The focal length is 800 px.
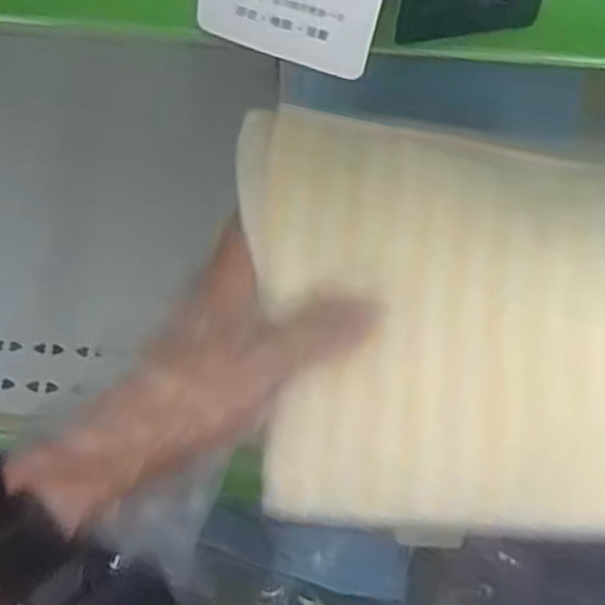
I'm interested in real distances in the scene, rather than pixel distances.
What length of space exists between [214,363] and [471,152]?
0.137m

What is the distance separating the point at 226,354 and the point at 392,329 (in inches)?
2.73

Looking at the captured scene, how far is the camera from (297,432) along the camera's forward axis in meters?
0.326

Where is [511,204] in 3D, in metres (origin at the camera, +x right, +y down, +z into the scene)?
(0.078, -0.039, 0.324)

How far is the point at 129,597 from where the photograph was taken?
0.314 metres

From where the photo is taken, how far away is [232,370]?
11.44 inches

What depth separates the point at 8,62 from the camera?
66.2 centimetres

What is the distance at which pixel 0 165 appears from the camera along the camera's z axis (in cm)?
68.0

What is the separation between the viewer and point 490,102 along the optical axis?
49.6 cm

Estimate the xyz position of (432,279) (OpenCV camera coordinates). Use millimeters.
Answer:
(48, -10, 321)

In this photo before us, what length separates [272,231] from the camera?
0.319 metres

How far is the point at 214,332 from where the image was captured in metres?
0.292

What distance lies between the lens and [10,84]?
0.671 metres

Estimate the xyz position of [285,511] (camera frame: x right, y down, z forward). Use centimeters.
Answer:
(-0.9, 8.3, 33.1)

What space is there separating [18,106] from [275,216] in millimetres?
461
